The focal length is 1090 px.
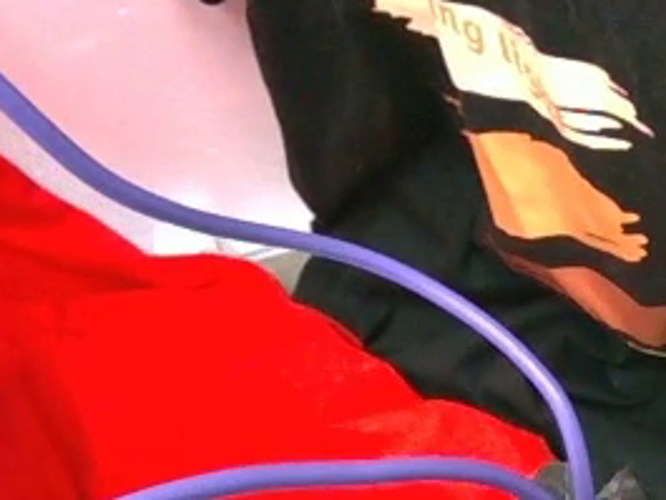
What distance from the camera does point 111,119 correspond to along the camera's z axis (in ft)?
2.100

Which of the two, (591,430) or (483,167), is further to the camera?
(591,430)

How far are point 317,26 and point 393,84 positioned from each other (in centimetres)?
3.9

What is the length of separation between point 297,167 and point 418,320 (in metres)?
0.094

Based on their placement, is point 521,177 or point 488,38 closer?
point 488,38

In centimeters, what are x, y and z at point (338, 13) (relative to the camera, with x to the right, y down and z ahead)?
(0.4, -8.9, 43.6)

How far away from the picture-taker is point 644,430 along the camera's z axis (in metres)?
0.429

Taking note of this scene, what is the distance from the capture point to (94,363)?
0.581 metres

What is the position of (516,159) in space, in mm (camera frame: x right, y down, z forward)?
(63, -31, 372)

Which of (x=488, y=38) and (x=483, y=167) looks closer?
(x=488, y=38)

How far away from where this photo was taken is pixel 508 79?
0.347 meters

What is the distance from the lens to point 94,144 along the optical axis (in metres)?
0.654

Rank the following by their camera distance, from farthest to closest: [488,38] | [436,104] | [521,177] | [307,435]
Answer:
[307,435] > [436,104] > [521,177] > [488,38]

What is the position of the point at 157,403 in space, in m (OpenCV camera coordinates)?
(-0.081, 0.075, 0.556)

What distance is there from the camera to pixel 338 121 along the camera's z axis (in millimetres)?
505

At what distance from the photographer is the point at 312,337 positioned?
1.812 feet

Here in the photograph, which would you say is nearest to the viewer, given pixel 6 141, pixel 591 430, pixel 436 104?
pixel 591 430

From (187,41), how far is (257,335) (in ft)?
0.503

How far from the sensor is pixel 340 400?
51.3cm

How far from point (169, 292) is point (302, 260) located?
7.4 cm

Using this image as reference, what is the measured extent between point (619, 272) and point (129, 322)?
325mm

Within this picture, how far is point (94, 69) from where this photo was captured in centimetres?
61.6

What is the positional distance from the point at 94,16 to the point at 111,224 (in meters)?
0.127
